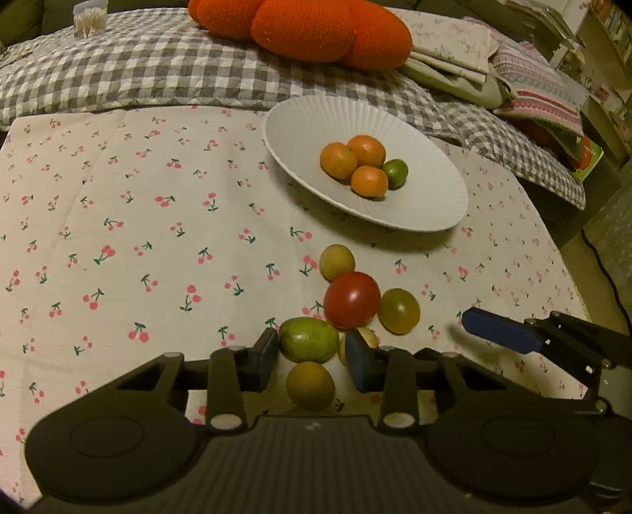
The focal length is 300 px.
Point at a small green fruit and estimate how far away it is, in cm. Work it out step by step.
Position in the image: (396, 173)
Endpoints: (391, 159), (402, 187)
Apparent size = √((402 - 391)² + (187 - 159)²) = 30 px
Actual size ≈ 3.0 cm
Distance = focal length × actual size / apparent size = 300 × 3.0 / 30 = 30.0 cm
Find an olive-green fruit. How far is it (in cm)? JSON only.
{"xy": [400, 310], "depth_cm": 19.3}
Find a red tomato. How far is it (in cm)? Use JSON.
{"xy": [352, 299], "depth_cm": 17.9}
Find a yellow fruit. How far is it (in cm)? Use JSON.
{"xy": [310, 384], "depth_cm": 14.7}
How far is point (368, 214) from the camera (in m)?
0.223
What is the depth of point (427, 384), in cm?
9.2
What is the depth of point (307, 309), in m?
0.196
